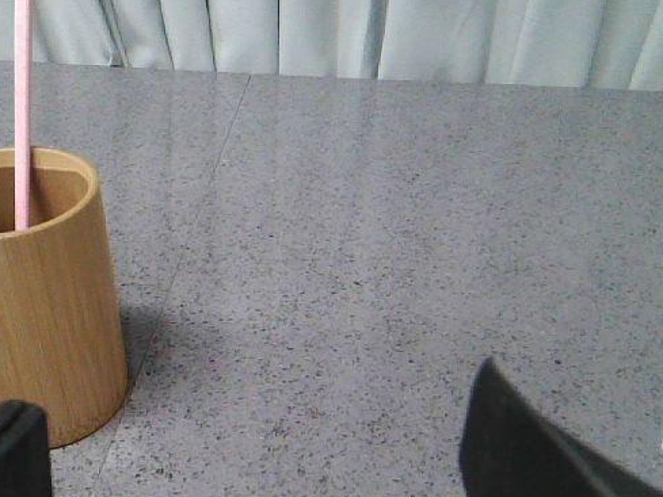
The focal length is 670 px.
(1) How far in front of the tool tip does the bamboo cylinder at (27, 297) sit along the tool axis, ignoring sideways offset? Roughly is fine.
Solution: About 16 cm.
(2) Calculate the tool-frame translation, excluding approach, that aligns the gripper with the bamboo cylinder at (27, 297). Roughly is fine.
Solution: 9 cm left / 4 cm down.
